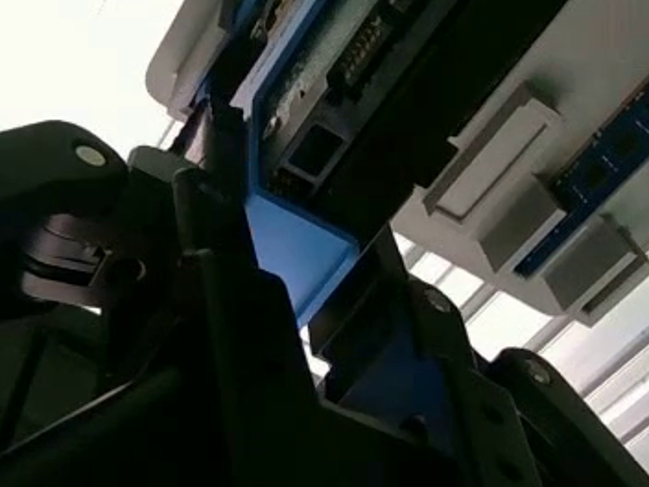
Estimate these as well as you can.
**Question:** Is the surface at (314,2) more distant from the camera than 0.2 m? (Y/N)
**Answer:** N

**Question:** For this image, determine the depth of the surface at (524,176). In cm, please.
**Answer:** 29.1 cm

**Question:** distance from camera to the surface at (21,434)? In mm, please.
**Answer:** 1288 mm

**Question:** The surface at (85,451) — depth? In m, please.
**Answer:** 0.068 m

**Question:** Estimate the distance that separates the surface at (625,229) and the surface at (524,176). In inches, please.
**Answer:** 2.0 in

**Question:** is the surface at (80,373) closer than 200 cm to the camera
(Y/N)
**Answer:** Y

